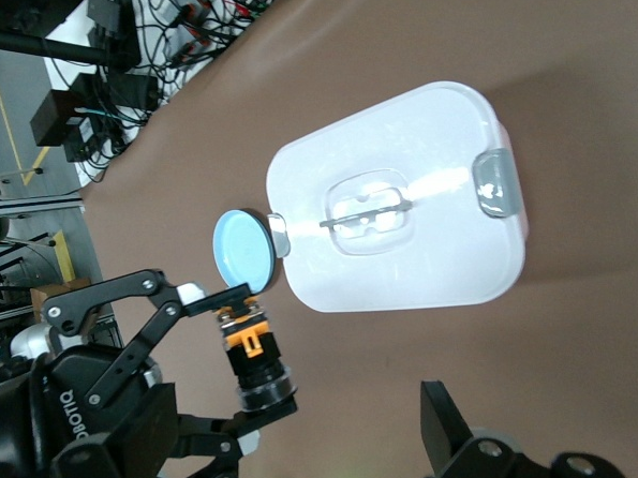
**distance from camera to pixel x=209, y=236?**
959 millimeters

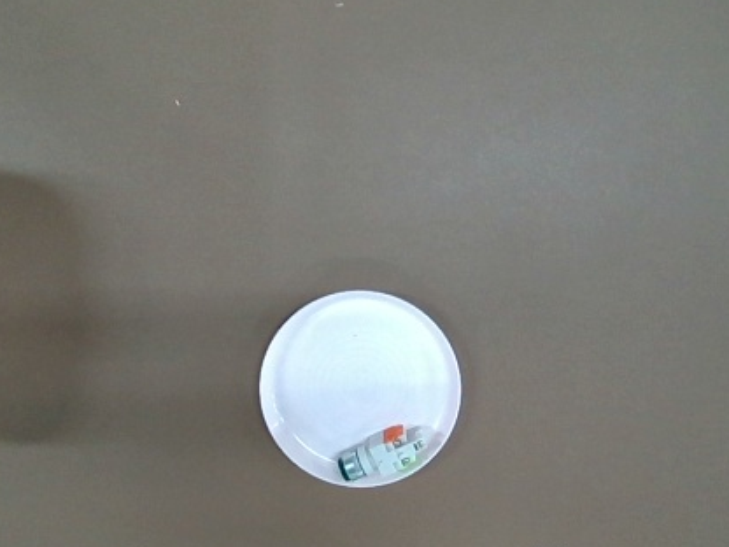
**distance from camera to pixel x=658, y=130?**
603 millimeters

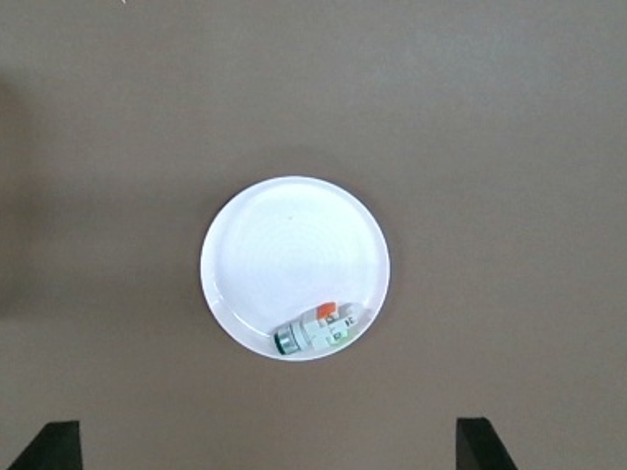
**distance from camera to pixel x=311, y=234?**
626 millimeters

